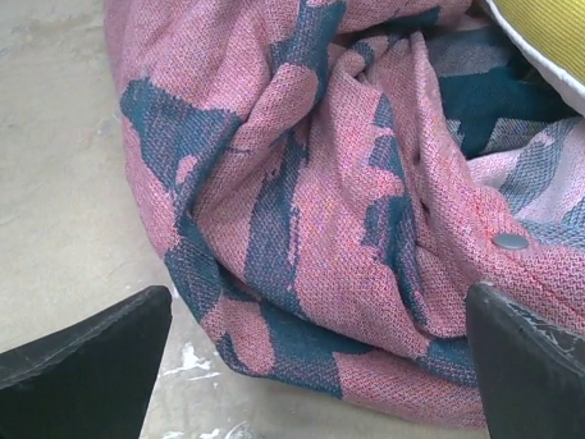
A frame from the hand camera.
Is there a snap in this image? Yep
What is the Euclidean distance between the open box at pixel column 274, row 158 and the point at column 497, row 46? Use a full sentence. The camera can't see the open box from here.
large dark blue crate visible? Nope
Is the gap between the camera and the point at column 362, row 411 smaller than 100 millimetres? Nope
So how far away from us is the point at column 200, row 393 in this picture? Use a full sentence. From the viewpoint of this photo, the point at column 200, row 393 is 223 millimetres away.
